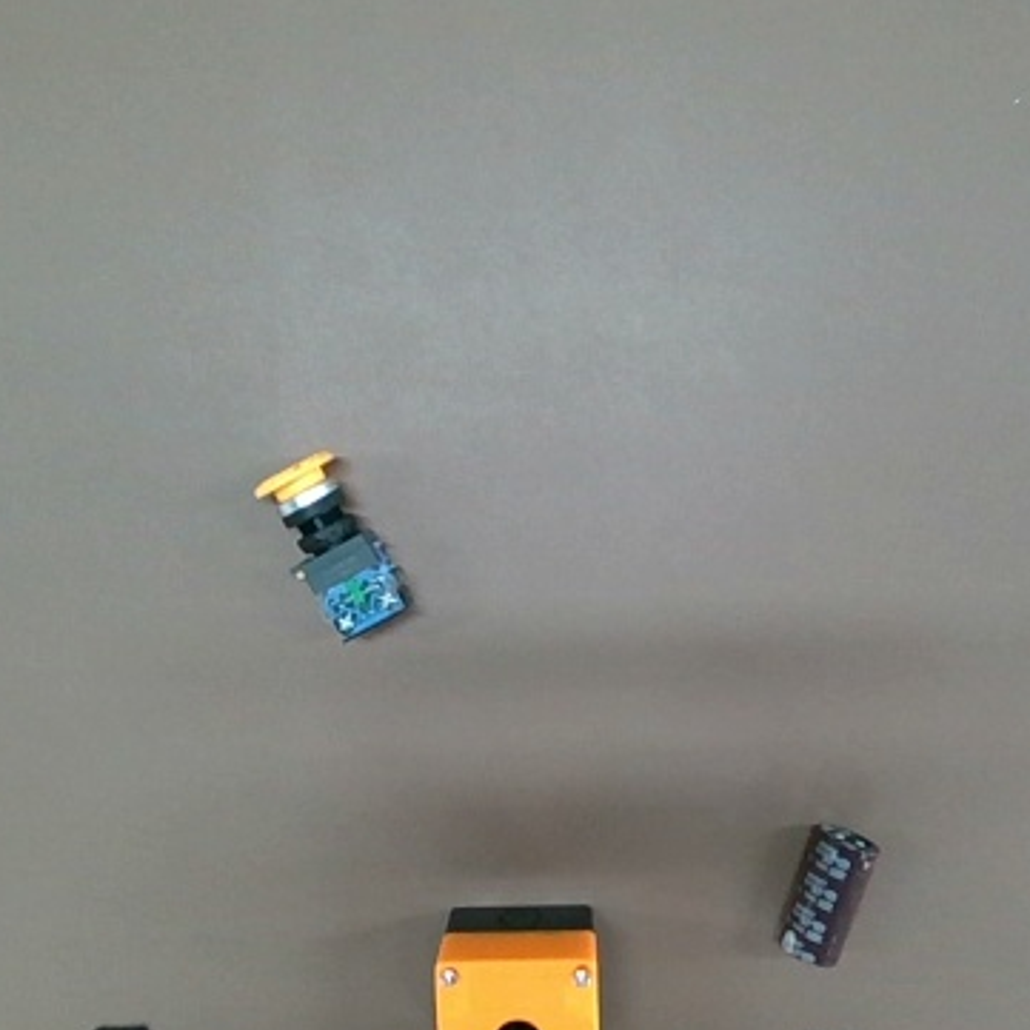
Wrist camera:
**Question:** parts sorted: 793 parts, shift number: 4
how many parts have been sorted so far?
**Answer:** 793 parts have been sorted so far.

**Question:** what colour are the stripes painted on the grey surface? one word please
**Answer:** none

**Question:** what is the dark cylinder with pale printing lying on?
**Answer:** a plain grey surface

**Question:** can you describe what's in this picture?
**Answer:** a push button with a blue and black body, a dark cylinder with pale printing and part of an orange and black box are spread out on a plain grey surface.

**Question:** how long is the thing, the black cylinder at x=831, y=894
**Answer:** Approx. 6.5cm.

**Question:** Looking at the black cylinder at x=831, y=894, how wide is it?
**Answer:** Approx. 3.3cm.

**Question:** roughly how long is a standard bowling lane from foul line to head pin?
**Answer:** about 18 metres (60 feet)

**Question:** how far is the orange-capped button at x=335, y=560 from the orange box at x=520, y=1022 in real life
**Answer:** Approx. 22.5cm.

